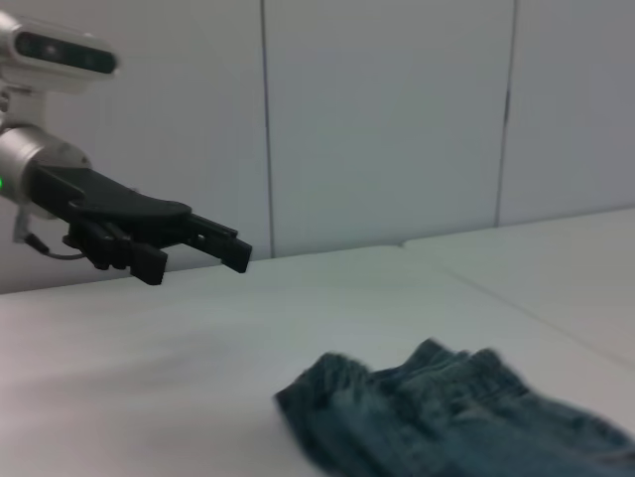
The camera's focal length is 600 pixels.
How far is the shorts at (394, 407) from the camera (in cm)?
44.4
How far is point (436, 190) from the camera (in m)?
0.907
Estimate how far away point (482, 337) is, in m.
0.590
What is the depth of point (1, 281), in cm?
73.7
